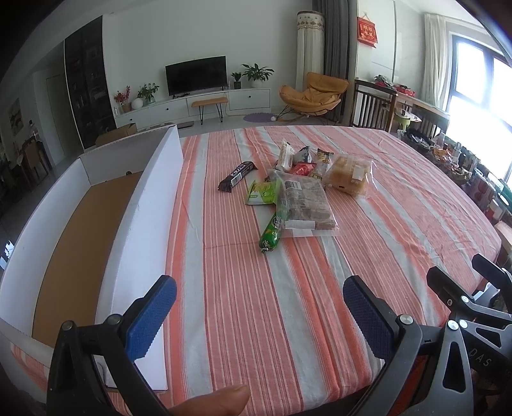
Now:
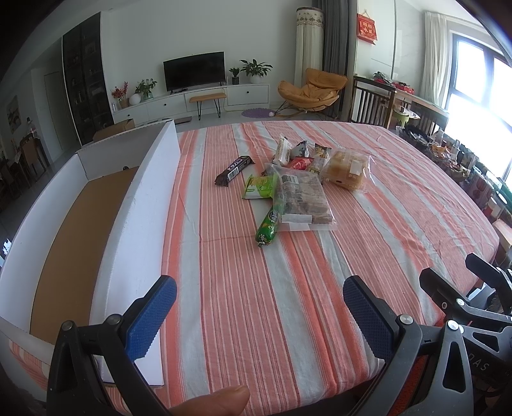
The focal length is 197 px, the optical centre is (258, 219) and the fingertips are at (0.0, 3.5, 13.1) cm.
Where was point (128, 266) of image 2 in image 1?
[133, 273]
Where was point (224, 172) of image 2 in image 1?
[227, 178]
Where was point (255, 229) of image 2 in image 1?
[258, 235]
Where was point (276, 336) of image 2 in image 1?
[280, 342]
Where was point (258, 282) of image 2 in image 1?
[262, 288]
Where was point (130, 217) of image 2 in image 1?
[134, 224]
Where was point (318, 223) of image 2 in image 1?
[321, 229]
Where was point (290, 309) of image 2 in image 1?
[292, 316]
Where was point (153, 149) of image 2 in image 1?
[157, 154]
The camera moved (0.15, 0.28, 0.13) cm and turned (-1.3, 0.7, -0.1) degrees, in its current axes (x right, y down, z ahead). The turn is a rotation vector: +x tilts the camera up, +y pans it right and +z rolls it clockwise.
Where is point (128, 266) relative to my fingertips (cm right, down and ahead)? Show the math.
Same point in image 1: (133, 273)
Lens distortion: too large to triangulate
Depth: about 14.8 cm
Right of the camera: about -11.8 cm
Down from the camera: about 4.2 cm
Offset = (right, down, depth) - fingertips = (-11.8, 4.2, 14.8) - (0.0, 3.5, 13.1) = (-11.8, 0.7, 1.7) cm
Between the fingers? no
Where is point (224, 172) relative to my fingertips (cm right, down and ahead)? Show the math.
Same point in image 1: (227, 178)
Lens distortion: small
Without the rotation = (227, 178) rotated by (1.3, -0.7, 0.1) degrees = (224, 173)
Parallax in y = 173 - 172 = 1 px, too small to triangulate
Depth: about 35.9 cm
Right of the camera: about -6.3 cm
Down from the camera: about -8.9 cm
Offset = (right, down, depth) - fingertips = (-6.3, -8.9, 35.9) - (0.0, 3.5, 13.1) = (-6.3, -12.4, 22.8) cm
Between the fingers? no
